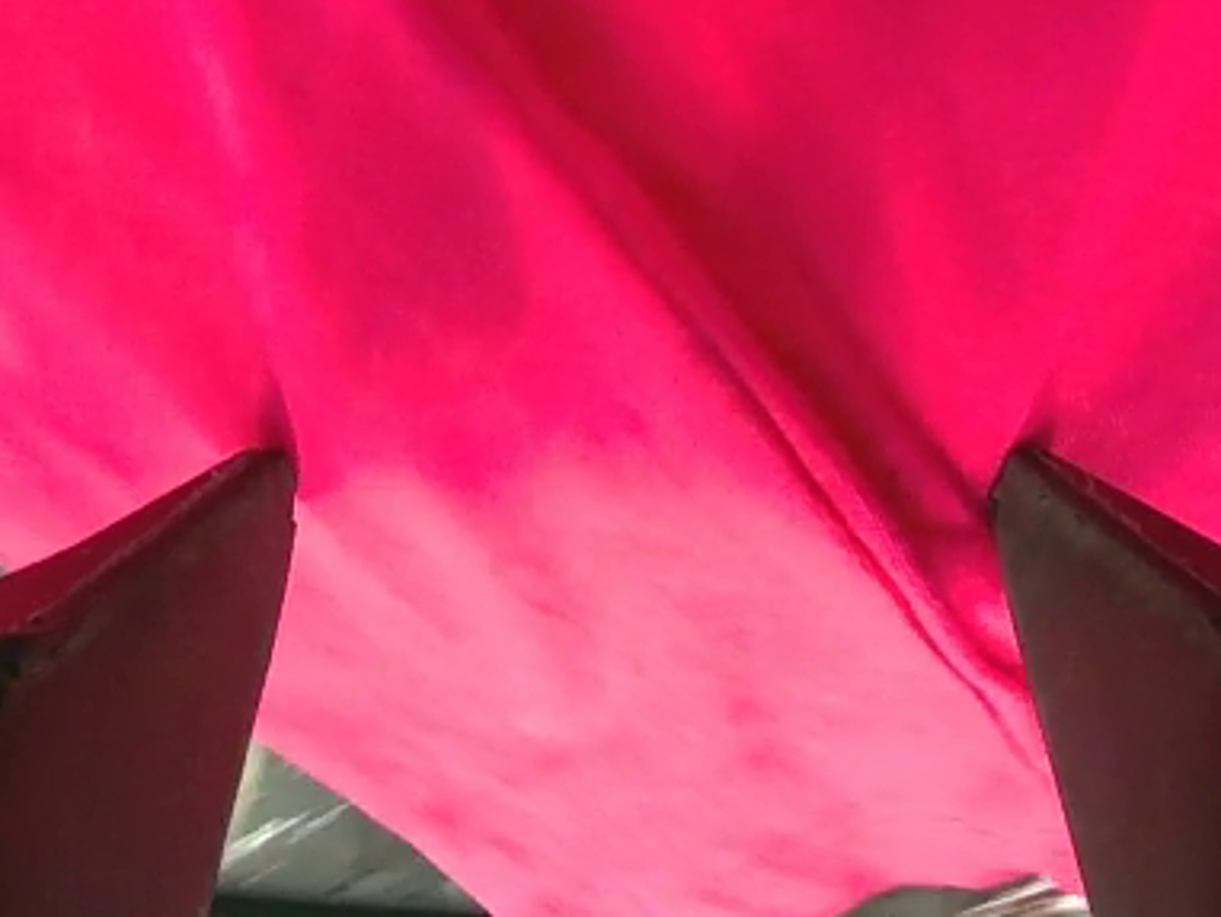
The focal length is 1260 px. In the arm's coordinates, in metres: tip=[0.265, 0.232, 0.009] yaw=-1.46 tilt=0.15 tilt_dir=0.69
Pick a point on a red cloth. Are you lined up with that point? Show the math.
Red cloth: at (647, 43)
Where the gripper would land: (640, 483)
Offset right in the image ~ 0.001 m
Offset up in the image ~ 0.057 m
Image right, in the arm's axes = (cos(yaw), sin(yaw)) = (cos(-1.46), sin(-1.46)) = (0.111, -0.994)
Image up, in the arm's axes = (-sin(yaw), cos(yaw)) = (0.994, 0.111)
Move = offset right * image right + offset up * image up = 0.001 * (0.111, -0.994) + 0.057 * (0.994, 0.111) = (0.057, 0.005) m
Target = tip + move = (0.265, 0.232) + (0.057, 0.005) = (0.322, 0.237) m
Distance to move = sqrt(0.057**2 + 0.005**2) = 0.057 m
Lined up (within 0.02 m)? 0.057 >= 0.02, so no
